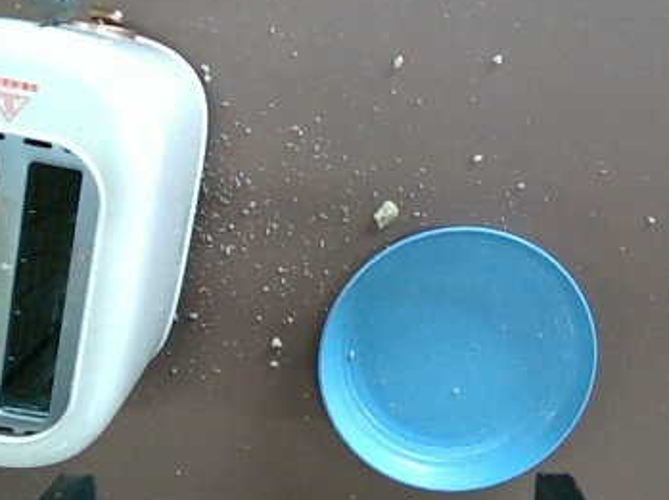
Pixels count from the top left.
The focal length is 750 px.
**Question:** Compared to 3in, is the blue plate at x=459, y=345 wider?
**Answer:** yes

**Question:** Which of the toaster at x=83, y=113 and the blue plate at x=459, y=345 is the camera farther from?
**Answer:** the blue plate

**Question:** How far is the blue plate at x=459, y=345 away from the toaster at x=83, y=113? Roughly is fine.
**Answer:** about 12in

